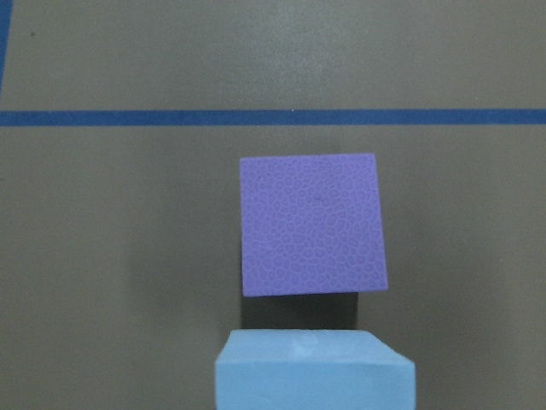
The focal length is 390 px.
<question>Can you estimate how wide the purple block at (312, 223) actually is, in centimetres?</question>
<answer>Close to 6.0 centimetres.</answer>
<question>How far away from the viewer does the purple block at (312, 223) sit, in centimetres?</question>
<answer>The purple block at (312, 223) sits about 16.9 centimetres away.</answer>
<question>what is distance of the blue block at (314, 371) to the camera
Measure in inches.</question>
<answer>Looks like 5.0 inches.</answer>
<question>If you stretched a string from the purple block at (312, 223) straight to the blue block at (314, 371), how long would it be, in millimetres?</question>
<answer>62 millimetres</answer>
